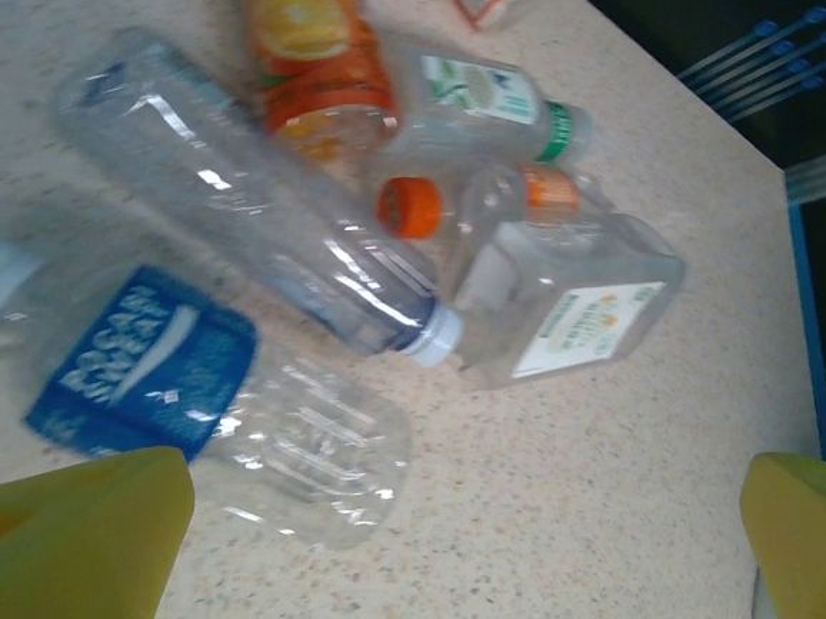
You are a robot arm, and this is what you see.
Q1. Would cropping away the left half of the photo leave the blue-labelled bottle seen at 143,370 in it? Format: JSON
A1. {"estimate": "no"}

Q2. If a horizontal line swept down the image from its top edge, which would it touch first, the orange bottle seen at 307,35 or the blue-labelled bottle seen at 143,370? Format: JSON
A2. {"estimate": "the orange bottle"}

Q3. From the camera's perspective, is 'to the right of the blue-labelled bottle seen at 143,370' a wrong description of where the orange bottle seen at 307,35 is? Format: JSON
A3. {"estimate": "no"}

